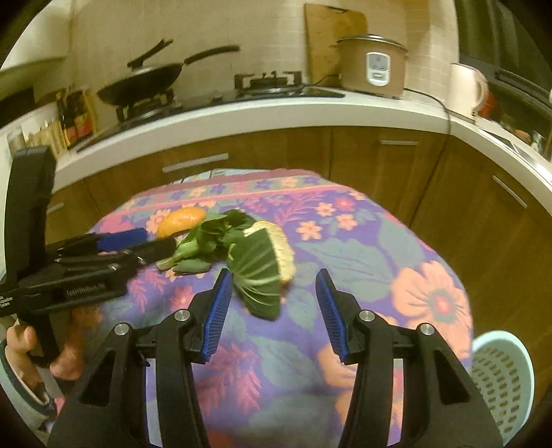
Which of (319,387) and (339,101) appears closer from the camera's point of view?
(319,387)

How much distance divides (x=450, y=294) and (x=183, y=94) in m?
1.049

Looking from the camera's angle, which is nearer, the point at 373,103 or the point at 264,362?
the point at 264,362

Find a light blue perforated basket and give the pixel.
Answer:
[500,372]

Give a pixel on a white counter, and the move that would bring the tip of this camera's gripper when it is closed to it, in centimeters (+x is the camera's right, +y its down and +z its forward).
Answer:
(276, 114), offset (0.0, -24.9, 24.3)

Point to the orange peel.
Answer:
(181, 217)

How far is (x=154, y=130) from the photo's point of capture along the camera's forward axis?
334 millimetres

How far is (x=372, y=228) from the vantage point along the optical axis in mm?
241

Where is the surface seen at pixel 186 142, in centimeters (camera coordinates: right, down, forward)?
(-17.4, -16.0, 36.7)

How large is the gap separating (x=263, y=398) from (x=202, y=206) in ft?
0.867

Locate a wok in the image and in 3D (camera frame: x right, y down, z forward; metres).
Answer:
(145, 79), at (-0.382, -0.423, 0.425)

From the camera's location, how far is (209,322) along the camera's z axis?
0.256ft

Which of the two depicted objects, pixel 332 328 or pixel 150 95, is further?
pixel 150 95

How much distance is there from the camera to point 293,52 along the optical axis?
2.351 feet

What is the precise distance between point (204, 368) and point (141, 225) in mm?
245

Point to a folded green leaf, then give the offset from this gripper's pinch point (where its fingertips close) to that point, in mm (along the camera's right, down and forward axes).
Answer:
(259, 272), offset (-14, 1, 32)

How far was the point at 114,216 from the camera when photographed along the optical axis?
1.044ft

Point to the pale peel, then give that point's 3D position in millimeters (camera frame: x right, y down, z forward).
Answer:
[281, 246], at (5, 22, 203)

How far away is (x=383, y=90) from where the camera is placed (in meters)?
0.559

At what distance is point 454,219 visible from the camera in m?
0.534

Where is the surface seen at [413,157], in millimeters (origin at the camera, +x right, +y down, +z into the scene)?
(402, -195, 505)

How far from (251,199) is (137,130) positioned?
0.991 feet

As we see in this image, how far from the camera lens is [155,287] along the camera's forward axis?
0.659 feet
